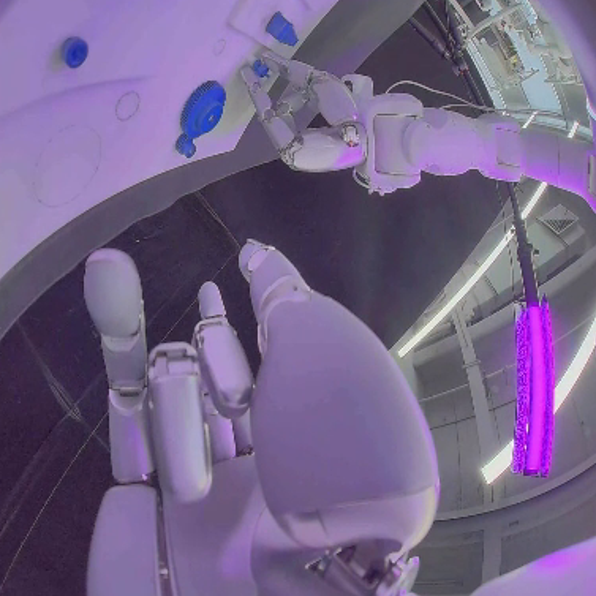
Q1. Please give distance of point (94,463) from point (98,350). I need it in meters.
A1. 0.307 meters.

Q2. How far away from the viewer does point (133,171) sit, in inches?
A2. 7.0 inches.

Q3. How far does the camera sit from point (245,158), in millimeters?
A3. 463 millimeters.

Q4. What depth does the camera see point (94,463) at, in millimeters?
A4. 385 millimeters.

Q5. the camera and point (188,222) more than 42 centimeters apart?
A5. Yep.

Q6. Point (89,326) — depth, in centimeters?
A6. 46.7 centimeters.

